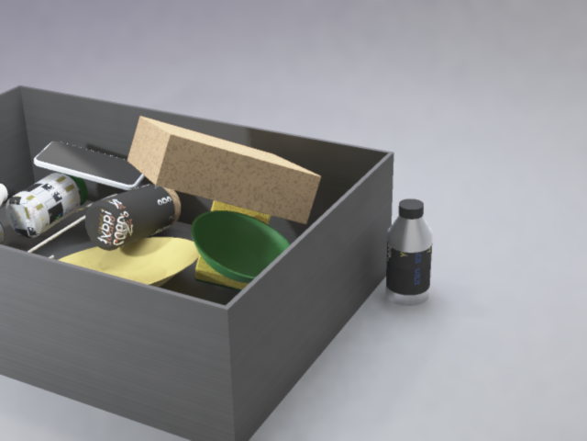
Could you work out the distance between the box at (222, 171) and the bottle at (409, 255)?
26.3 cm.
Could you work out the distance between the jar at (131, 216) and pixel (425, 302)?
39.1 cm.
Could you work out the distance between pixel (245, 141) and pixel (421, 31)?
109.3 cm.
Could you work out the distance between pixel (136, 270) and pixel (374, 227)?
31.4 cm.
Could you work out the distance between pixel (339, 351) and pixel (233, 424)?
21.1 cm.
Estimate depth: the box at (222, 171).
103.4 cm.
Pixel (136, 270) further away than pixel (421, 31)?
No.
How far does the jar at (131, 216) lie from the point of view of this shot?
123.7 cm.
